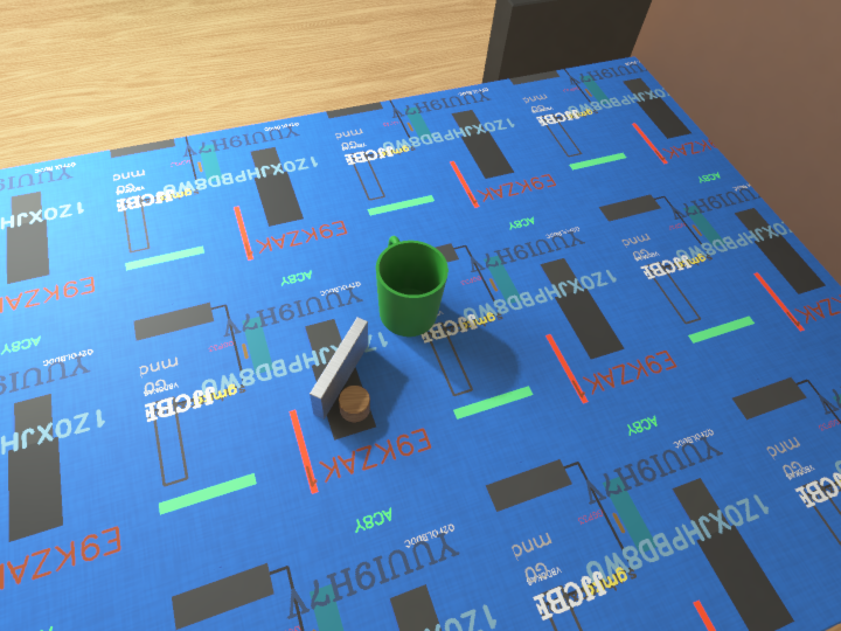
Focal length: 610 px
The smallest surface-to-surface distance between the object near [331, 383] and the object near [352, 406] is 0.3 inches.
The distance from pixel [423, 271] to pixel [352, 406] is 8.0 inches.
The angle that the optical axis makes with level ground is 56 degrees.
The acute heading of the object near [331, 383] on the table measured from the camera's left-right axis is 66 degrees.
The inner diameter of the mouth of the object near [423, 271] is 3.2 inches.
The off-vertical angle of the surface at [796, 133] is 0 degrees.
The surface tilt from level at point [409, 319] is 87 degrees.
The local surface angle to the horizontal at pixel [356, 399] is 0 degrees.
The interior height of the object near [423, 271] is 3.5 inches.
